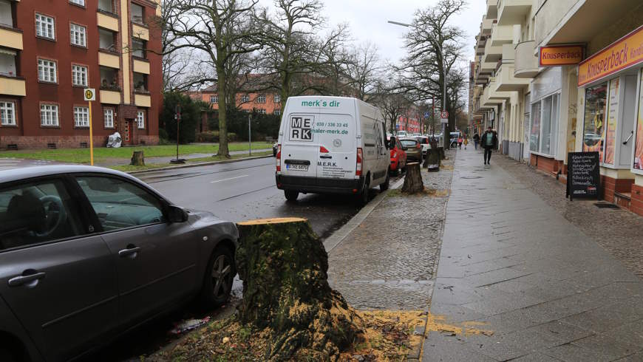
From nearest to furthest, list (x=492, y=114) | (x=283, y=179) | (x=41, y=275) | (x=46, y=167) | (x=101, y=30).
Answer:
(x=41, y=275) < (x=46, y=167) < (x=283, y=179) < (x=101, y=30) < (x=492, y=114)

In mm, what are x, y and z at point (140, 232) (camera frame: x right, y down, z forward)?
(-1423, 403, 3885)

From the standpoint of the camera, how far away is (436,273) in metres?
5.64

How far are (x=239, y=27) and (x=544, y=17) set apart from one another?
3296 cm

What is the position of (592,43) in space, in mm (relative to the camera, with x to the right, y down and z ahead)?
(7534, -3834, 13773)

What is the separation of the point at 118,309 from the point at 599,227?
7548mm

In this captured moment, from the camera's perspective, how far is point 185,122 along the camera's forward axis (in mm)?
49281

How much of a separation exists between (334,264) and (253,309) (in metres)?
2.76

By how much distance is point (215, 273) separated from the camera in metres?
4.84

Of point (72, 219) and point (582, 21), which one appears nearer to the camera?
point (72, 219)

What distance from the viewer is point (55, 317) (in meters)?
2.99

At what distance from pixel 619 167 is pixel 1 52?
36.0 meters

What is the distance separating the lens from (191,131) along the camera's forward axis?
50.1 meters

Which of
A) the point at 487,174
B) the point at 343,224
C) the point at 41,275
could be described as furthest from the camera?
the point at 487,174

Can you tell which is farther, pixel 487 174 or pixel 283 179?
pixel 487 174

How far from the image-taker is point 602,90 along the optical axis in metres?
12.3

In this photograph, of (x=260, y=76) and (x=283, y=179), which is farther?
(x=260, y=76)

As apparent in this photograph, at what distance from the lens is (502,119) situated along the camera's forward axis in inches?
1628

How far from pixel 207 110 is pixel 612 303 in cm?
6092

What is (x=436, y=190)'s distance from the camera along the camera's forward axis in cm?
1373

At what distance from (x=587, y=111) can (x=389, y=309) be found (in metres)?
11.6

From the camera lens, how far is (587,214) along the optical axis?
930 cm

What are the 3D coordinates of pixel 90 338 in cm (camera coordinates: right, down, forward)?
(-153, 105, 328)
